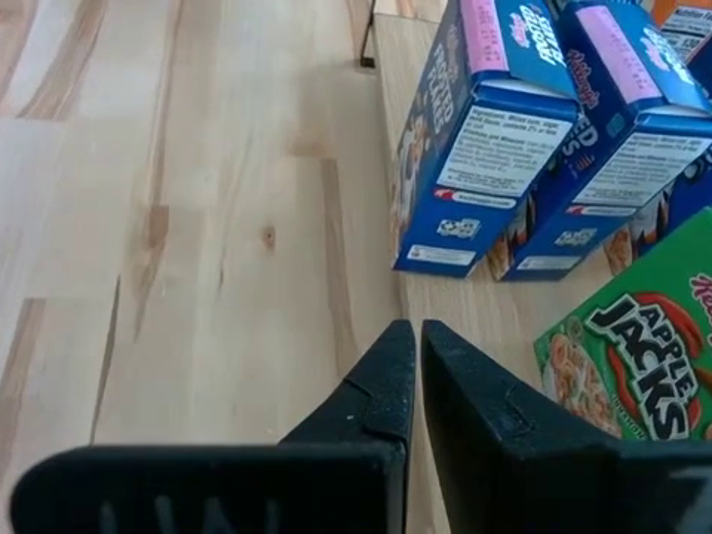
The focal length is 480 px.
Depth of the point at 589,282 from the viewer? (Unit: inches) It's roughly 10.8 in from the lens.
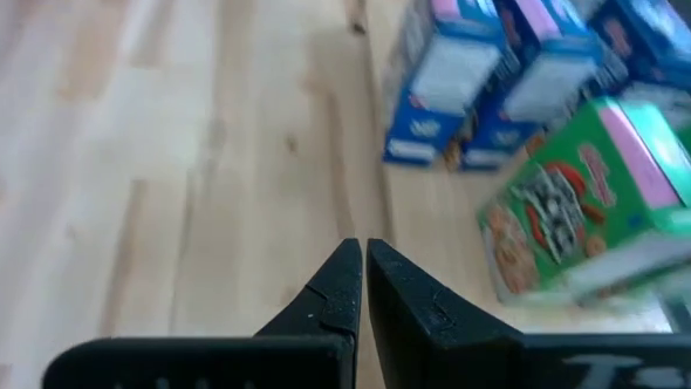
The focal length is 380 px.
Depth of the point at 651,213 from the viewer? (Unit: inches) It's roughly 6.2 in from the lens.
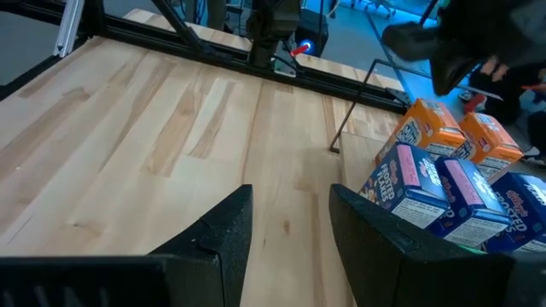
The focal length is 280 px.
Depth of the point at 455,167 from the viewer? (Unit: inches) It's roughly 10.7 in from the lens.
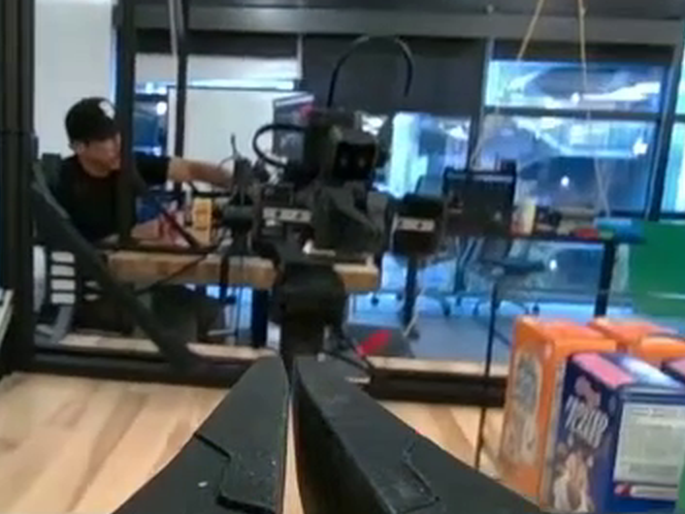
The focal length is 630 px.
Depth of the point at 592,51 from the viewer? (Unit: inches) It's roughly 172.0 in from the lens.
